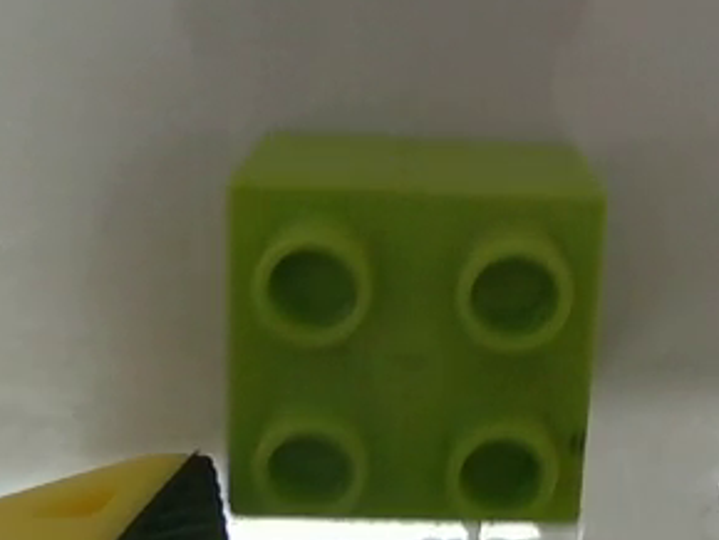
Straight-line distance, point (169, 45) to the square lime-green brick at pixel (417, 328): 3.8 centimeters.
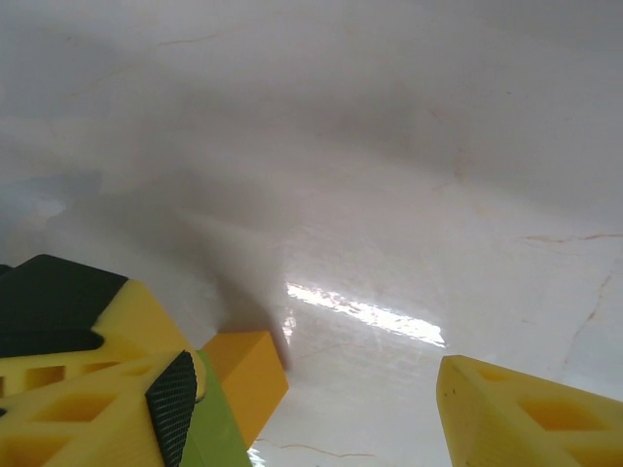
Straight-line distance, point (437, 348) to the orange brick at pixel (244, 377): 8.7 centimeters.
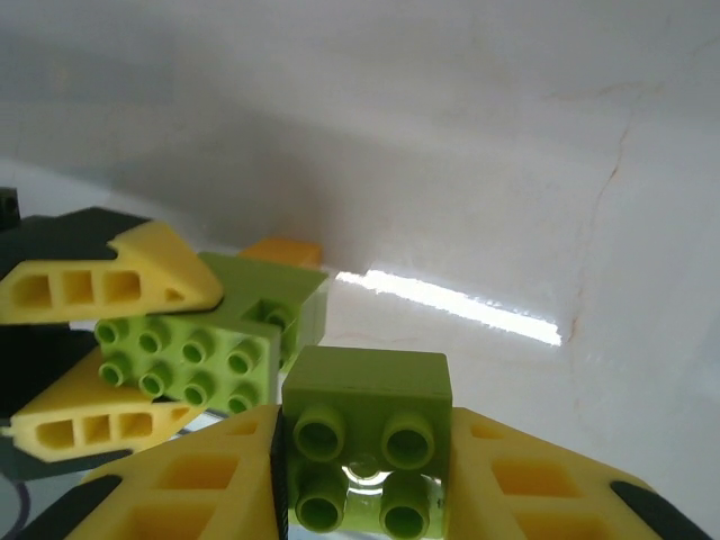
Straight-line distance, the orange brick at pixel (282, 251) to the square lime-green brick at pixel (366, 388): 15.3 centimeters.
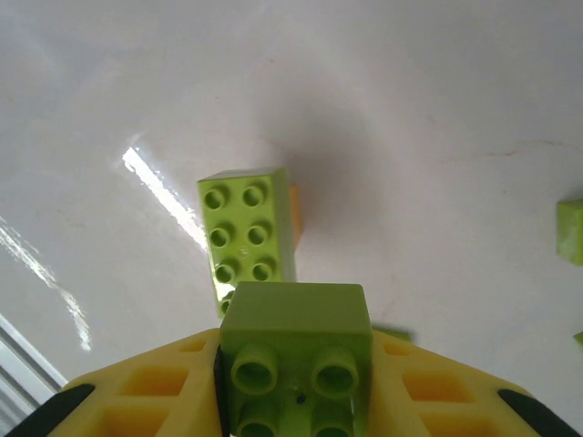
Straight-line distance, the long green brick at pixel (248, 238) to the square green brick at pixel (296, 350): 7.5 centimeters.
